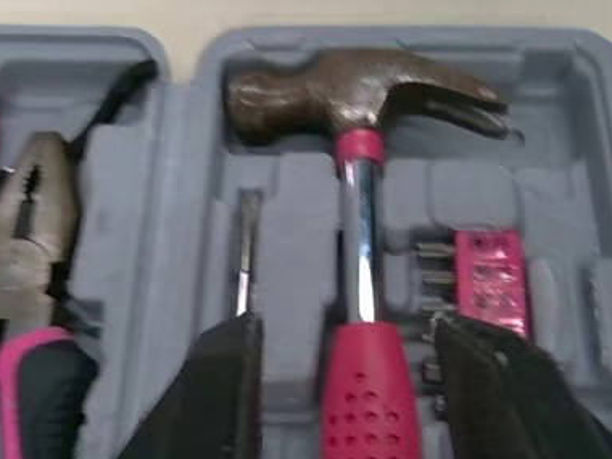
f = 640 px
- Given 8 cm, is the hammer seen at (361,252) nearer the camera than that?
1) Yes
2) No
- 2)
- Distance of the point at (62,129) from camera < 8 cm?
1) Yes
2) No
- 2)
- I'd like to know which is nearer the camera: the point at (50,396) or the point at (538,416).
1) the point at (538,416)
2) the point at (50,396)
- 1)
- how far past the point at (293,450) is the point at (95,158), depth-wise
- 2.5 cm
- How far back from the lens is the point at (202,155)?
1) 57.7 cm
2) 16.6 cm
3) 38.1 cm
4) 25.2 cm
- 2)
